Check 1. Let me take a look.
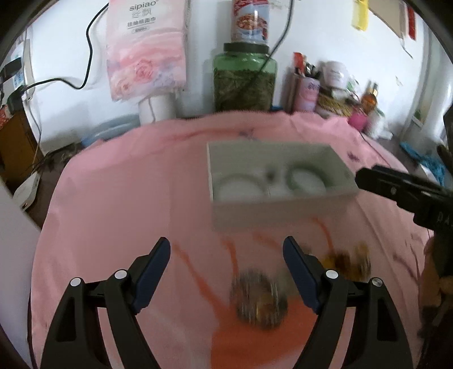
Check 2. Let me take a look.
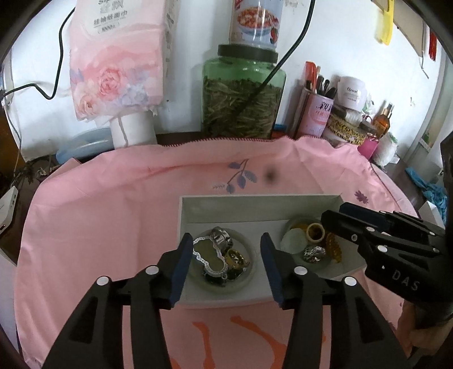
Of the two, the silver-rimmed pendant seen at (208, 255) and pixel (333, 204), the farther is pixel (333, 204).
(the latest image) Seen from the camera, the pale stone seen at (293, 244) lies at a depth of 16.4 cm.
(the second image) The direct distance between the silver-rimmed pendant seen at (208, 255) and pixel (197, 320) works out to 6.3 cm.
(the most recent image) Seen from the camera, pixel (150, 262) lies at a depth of 15.2 cm.
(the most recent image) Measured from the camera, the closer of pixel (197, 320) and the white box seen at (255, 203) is pixel (197, 320).
